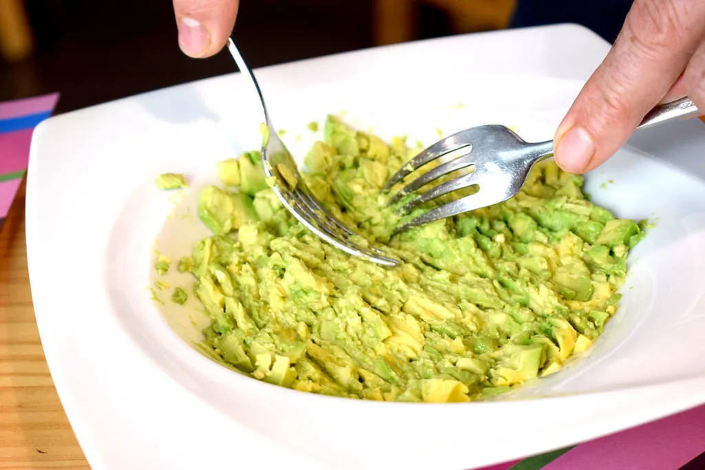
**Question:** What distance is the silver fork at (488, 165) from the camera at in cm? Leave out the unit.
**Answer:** 38.4

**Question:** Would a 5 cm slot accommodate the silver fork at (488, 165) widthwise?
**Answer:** yes

